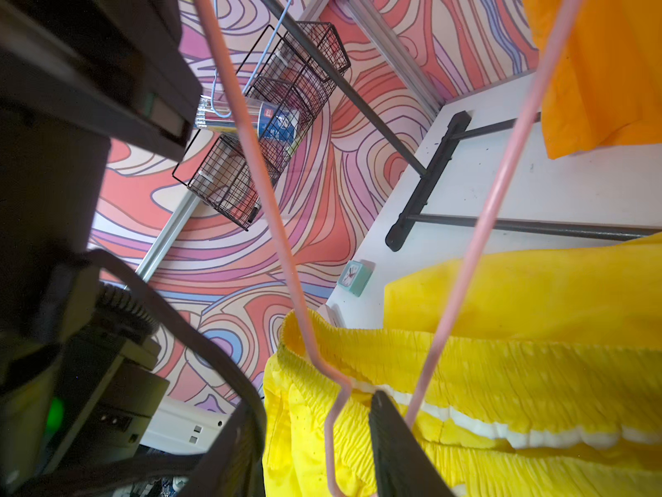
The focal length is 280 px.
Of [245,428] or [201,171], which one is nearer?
[245,428]

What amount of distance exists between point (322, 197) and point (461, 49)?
427mm

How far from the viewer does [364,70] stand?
0.695m

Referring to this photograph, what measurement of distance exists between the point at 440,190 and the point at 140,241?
0.619m

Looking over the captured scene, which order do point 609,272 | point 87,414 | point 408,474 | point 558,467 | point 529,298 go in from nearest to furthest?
point 408,474 → point 87,414 → point 558,467 → point 609,272 → point 529,298

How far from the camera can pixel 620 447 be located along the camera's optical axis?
0.152 m

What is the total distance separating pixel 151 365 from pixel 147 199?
0.527m

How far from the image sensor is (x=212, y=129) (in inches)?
20.19

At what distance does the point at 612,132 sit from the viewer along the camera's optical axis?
0.349m

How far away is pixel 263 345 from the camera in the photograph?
0.709 metres

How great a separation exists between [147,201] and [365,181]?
512 millimetres

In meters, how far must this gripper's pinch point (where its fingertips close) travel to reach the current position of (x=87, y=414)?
0.092

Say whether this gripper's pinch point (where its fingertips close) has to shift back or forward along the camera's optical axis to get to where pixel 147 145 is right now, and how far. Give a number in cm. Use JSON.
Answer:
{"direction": "back", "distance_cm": 2.1}

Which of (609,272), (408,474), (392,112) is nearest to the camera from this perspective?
(408,474)

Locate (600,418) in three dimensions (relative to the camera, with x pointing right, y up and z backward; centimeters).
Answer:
(13.9, -8.2, -15.1)

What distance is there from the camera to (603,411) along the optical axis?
0.149 meters

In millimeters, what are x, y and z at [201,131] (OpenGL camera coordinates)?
(-267, 224, -558)

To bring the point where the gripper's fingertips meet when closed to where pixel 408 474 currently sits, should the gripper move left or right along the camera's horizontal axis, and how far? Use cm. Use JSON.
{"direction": "right", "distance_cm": 2.1}

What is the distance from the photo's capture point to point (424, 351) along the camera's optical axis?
22.9cm

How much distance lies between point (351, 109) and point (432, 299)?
552mm

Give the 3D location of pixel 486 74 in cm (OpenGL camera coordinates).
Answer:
(34.2, 35.9, -63.2)

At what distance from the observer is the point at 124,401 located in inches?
4.74

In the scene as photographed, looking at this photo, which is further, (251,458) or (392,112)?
(392,112)

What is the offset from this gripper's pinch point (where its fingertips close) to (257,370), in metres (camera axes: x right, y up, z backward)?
(-0.188, -0.244, -0.619)

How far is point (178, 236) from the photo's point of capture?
0.588 m

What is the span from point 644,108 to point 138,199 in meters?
0.771

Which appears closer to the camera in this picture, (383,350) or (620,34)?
(383,350)
